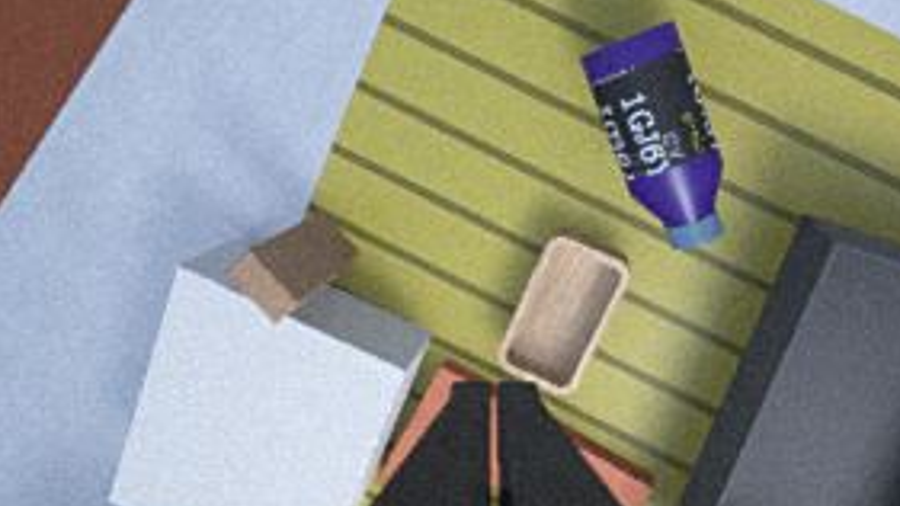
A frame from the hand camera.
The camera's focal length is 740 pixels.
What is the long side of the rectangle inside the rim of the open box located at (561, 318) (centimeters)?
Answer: 8.2
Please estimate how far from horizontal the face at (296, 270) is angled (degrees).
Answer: 89
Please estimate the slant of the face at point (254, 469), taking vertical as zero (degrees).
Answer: 90
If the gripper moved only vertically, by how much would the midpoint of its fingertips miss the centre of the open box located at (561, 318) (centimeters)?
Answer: 9.1
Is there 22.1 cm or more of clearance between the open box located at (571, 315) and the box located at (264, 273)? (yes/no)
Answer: No.
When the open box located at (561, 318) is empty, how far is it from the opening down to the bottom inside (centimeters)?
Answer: 1.8
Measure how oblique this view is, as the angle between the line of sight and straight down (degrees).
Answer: 21
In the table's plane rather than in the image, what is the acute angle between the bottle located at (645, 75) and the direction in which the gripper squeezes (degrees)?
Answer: 68
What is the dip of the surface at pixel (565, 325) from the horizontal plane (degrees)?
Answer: 0
